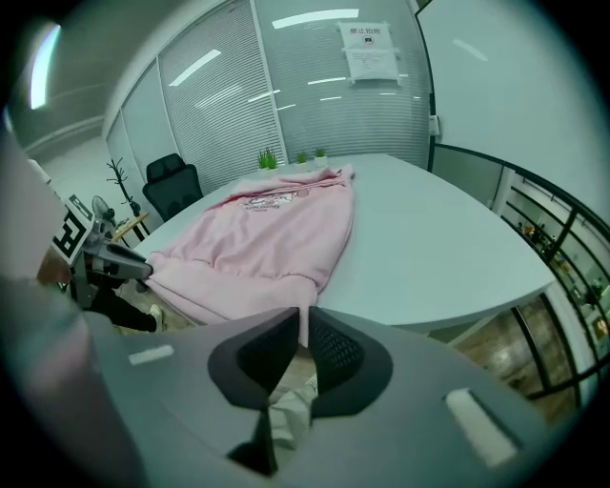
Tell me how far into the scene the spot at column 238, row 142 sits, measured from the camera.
96.6 cm.

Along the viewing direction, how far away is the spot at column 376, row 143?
83.0 cm.

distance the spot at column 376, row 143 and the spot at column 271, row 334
115.8 cm.

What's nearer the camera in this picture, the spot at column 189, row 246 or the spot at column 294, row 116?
The spot at column 189, row 246.

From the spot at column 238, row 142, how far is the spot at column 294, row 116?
48.1 cm.

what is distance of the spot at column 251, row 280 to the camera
13.3 cm.

